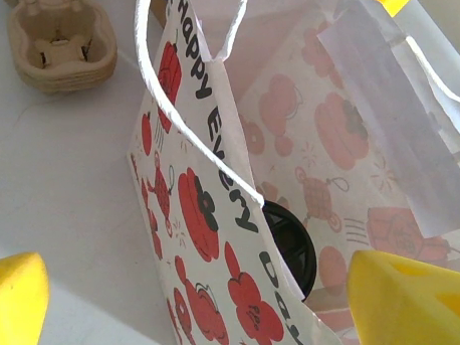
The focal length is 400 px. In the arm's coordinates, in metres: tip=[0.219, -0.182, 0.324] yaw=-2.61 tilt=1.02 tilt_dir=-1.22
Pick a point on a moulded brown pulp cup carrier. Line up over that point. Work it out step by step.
Moulded brown pulp cup carrier: at (61, 34)
Going straight down, the gripper lands at: (103, 338)
Gap right in the image ≈ -0.081 m
Gap up in the image ≈ 0.304 m
Image right, in the arm's axes = (cos(yaw), sin(yaw)) = (cos(-2.61), sin(-2.61)) = (-0.862, -0.507)
Image up, in the arm's axes = (-sin(yaw), cos(yaw)) = (0.507, -0.862)
Move = gap right × image right + gap up × image up = -0.081 × (-0.862, -0.507) + 0.304 × (0.507, -0.862) = (0.224, -0.221) m
New position = tip + move = (0.219, -0.182) + (0.224, -0.221) = (0.443, -0.403) m
Length of the move = √(0.224² + (-0.221)²) = 0.315 m
Already lined up (within 0.02 m)? 0.315 ≥ 0.02, so no
